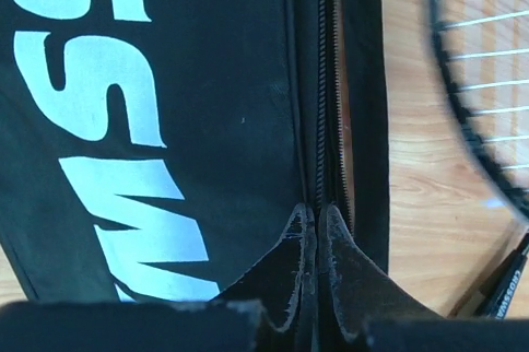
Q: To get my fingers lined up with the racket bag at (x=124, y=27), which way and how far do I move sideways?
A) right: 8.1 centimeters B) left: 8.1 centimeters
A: B) left: 8.1 centimeters
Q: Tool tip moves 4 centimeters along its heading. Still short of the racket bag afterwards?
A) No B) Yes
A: B) Yes
